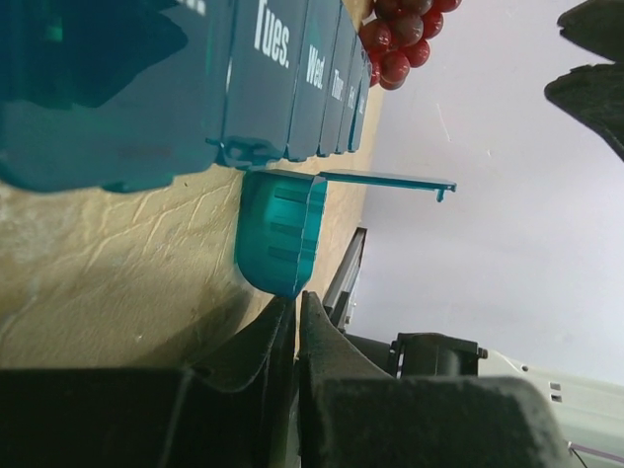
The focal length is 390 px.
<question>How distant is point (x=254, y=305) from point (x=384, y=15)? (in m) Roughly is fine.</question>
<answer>Approx. 0.22m</answer>
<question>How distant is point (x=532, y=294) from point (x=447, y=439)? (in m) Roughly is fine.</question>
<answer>Approx. 0.70m</answer>
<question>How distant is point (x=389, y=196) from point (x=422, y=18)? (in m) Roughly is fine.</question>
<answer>Approx. 0.39m</answer>
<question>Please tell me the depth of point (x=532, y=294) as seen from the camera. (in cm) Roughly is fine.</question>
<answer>Approx. 63cm</answer>
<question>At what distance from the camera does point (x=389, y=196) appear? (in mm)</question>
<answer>Approx. 637mm</answer>
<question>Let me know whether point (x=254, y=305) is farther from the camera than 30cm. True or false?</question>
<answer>False</answer>
